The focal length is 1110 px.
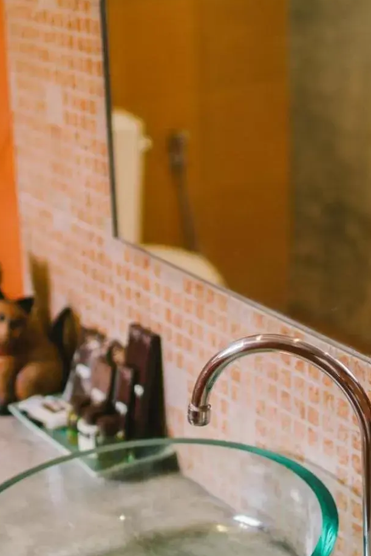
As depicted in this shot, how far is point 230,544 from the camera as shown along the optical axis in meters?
1.33

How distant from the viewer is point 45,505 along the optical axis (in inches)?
54.4

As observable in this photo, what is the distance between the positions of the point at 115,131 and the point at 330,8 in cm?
34

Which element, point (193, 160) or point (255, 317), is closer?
point (255, 317)

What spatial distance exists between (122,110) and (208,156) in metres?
0.14

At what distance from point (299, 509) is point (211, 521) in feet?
0.51

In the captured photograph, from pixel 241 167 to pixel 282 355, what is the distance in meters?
0.40

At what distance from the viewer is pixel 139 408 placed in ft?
5.06

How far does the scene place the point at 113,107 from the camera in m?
1.56

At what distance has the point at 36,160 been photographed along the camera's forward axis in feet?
5.88

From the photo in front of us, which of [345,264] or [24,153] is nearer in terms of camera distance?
[345,264]

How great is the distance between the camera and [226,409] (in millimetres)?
1427

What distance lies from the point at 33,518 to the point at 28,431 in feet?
1.01

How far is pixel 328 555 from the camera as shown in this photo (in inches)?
43.6

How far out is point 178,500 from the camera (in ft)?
4.66

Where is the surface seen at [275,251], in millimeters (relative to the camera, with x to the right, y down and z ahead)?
(124, -36, 1525)

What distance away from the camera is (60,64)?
5.43ft

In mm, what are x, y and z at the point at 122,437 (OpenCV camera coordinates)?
(-87, 221, 1543)

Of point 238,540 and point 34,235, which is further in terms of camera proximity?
point 34,235

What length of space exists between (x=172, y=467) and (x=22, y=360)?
1.17ft

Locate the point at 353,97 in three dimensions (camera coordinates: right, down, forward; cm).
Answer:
(23, -25, 154)
